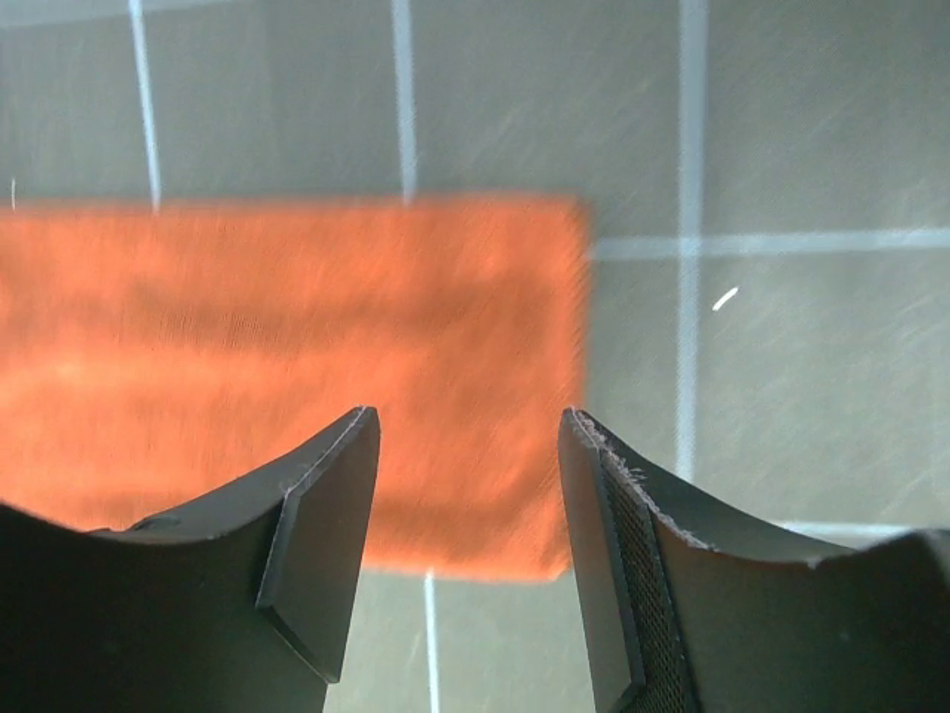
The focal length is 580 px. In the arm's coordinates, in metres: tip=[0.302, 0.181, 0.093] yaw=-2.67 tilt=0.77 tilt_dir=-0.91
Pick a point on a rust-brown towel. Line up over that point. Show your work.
Rust-brown towel: pixel (183, 342)
Spot straight below the gripper: (503, 381)
Offset right in the picture ~ -0.129 m
Offset up in the picture ~ 0.012 m
Picture right, in the arm's axes = (cos(yaw), sin(yaw)) = (cos(-2.67), sin(-2.67)) = (-0.891, -0.454)
Picture up, in the arm's axes = (-sin(yaw), cos(yaw)) = (0.454, -0.891)
Move = offset right * picture right + offset up * picture up = -0.129 * (-0.891, -0.454) + 0.012 * (0.454, -0.891) = (0.120, 0.048) m
Target = tip + move = (0.302, 0.181) + (0.120, 0.048) = (0.422, 0.229) m
Distance to move = sqrt(0.120**2 + 0.048**2) = 0.129 m
Lined up already (within 0.02 m)? 0.129 >= 0.02, so no
